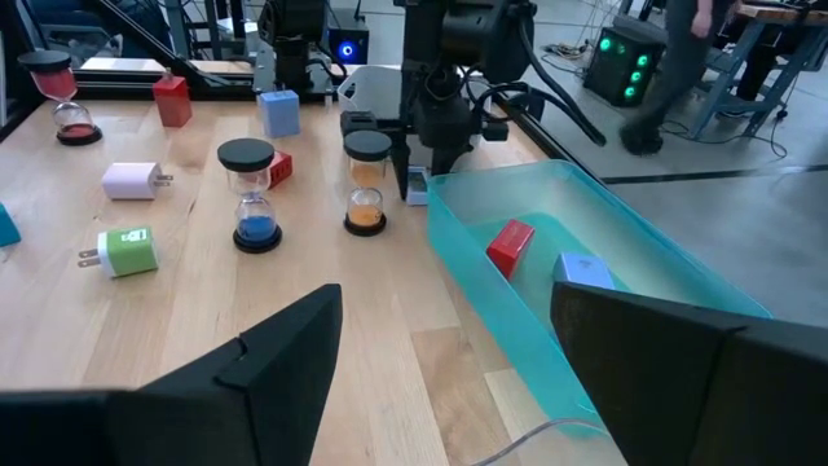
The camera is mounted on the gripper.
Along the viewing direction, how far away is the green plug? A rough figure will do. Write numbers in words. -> Thirty-five centimetres
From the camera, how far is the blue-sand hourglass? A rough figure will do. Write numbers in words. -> Thirty-eight centimetres
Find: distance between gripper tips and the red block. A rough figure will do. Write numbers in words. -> Twenty-eight centimetres
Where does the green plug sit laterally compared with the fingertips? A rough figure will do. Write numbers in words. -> Twenty-five centimetres left
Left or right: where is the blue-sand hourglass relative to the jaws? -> Left
